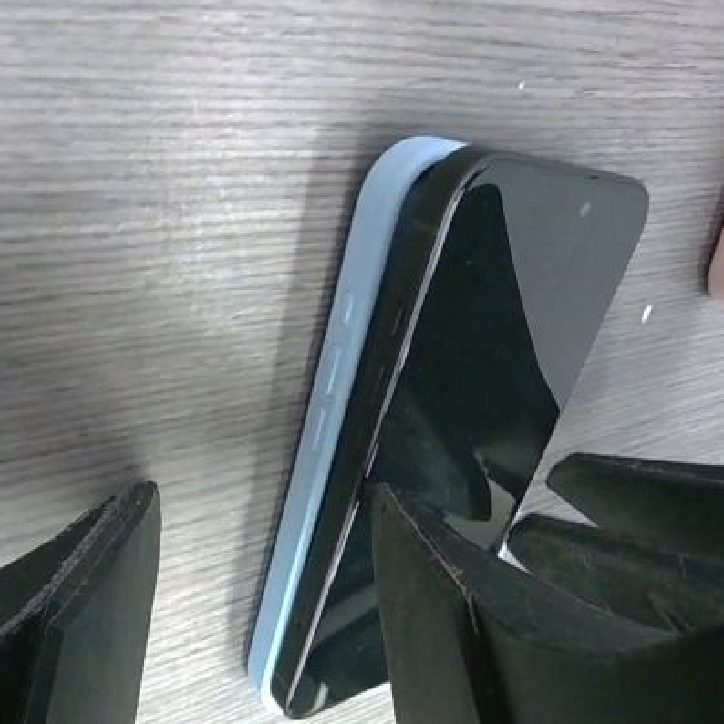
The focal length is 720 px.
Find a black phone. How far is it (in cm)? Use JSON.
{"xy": [515, 243], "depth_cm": 14.9}
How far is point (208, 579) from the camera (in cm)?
17.3
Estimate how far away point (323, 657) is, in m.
0.19
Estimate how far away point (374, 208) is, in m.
0.14
